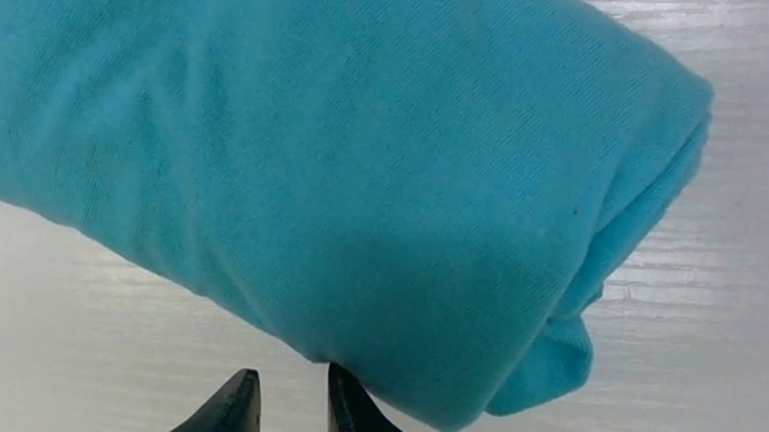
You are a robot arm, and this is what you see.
Query: Give me the fingertip distance to the turquoise cloth at (x=364, y=135). [mm] Roughly is fine. Tell me briefly.
Result: Around 67 millimeters to the turquoise cloth at (x=364, y=135).
